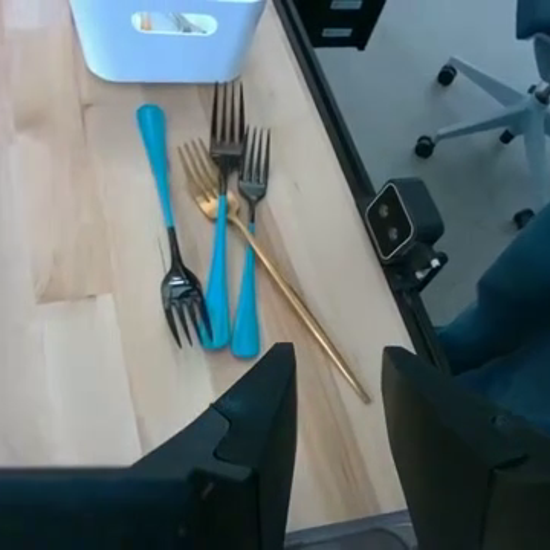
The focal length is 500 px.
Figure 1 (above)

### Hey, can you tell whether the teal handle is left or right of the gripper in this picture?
Left.

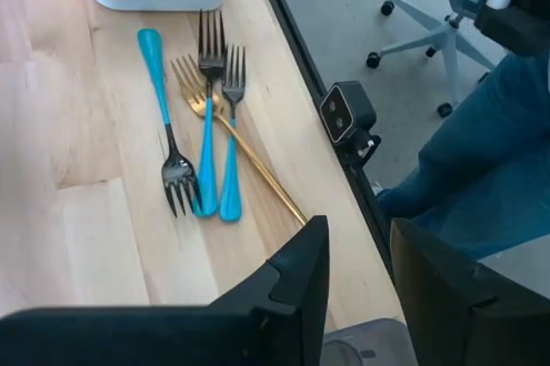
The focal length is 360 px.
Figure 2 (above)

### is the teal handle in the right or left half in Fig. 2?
Left.

